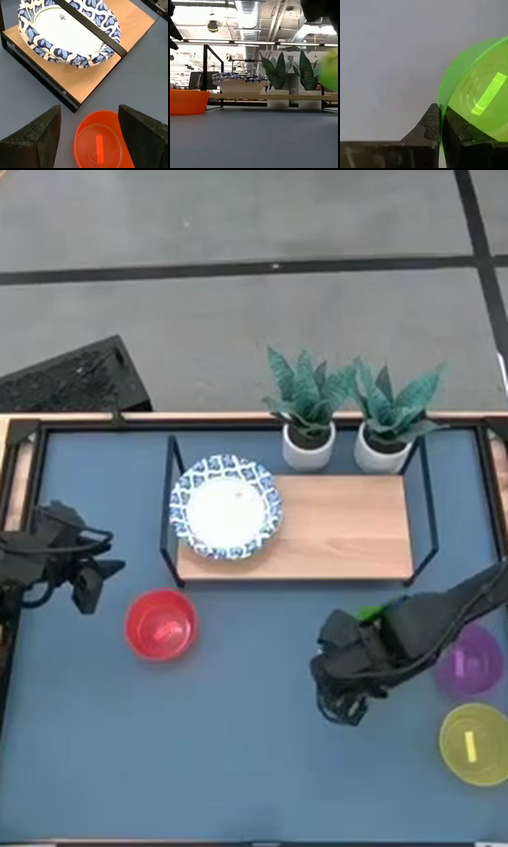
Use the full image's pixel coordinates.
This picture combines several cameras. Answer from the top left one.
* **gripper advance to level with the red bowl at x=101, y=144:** 5 inches.
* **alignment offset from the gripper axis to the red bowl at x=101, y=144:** 1 inch to the right / 6 inches down.
